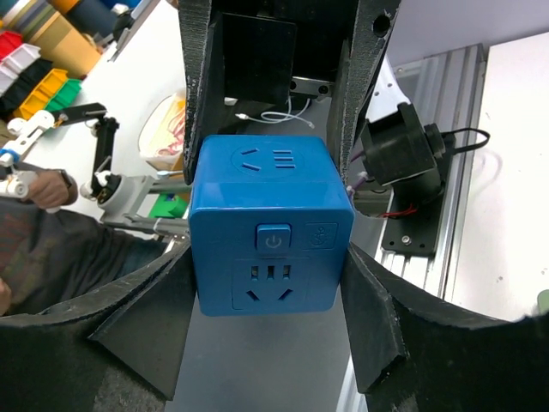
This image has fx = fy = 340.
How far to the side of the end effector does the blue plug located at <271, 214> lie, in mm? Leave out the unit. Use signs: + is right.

2

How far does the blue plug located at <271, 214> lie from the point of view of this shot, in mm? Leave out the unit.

116

